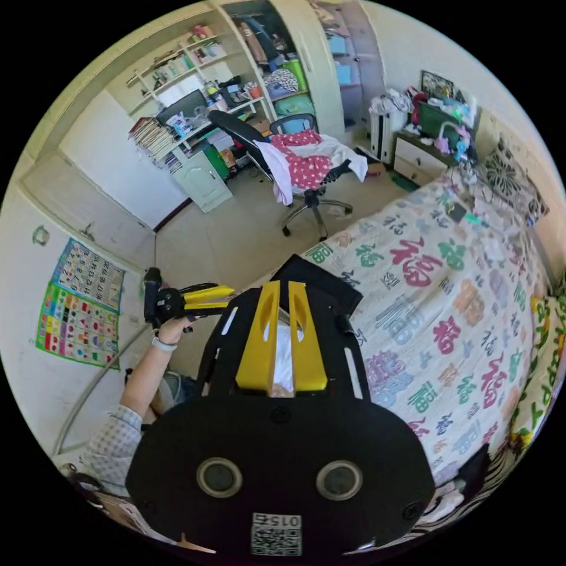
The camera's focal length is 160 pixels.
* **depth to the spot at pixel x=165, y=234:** 1984mm
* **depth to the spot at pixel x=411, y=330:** 437mm
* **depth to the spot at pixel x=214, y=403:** 46mm
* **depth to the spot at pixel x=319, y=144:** 736mm
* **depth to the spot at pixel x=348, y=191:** 1351mm
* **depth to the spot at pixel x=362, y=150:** 1238mm
